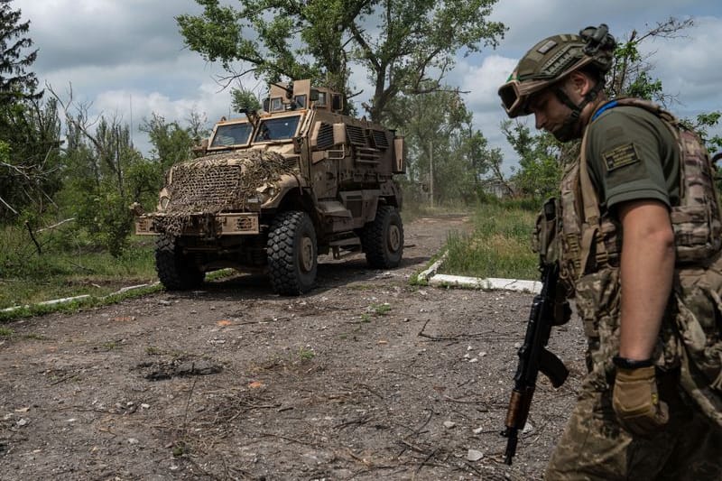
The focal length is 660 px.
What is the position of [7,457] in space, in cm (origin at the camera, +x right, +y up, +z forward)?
(-173, -107, 323)

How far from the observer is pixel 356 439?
11.0 ft

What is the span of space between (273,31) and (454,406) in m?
19.9

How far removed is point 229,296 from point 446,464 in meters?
5.17

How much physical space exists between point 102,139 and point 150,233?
16.5 m

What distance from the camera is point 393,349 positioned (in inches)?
200

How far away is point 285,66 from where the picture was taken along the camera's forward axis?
2220 cm

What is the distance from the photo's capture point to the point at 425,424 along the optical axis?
3514mm

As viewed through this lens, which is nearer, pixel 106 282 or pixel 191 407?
pixel 191 407

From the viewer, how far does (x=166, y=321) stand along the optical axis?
6.45 metres

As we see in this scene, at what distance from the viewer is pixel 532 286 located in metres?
6.93

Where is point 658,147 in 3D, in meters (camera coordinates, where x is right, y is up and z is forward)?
(0.75, 0.24, 1.67)

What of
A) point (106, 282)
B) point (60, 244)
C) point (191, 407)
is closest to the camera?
point (191, 407)

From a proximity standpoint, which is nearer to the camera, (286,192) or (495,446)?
(495,446)

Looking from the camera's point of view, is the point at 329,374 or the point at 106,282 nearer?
the point at 329,374

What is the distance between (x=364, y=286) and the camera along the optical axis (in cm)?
800

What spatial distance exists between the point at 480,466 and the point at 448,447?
0.25 meters

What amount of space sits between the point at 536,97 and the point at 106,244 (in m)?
9.72

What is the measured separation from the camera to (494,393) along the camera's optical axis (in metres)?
3.95

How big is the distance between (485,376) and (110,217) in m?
7.80

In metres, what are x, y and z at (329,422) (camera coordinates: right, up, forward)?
(-0.17, -0.99, 3.59)

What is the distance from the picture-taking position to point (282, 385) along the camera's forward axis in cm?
430

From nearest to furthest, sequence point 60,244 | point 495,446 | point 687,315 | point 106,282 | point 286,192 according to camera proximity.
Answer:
1. point 687,315
2. point 495,446
3. point 286,192
4. point 106,282
5. point 60,244
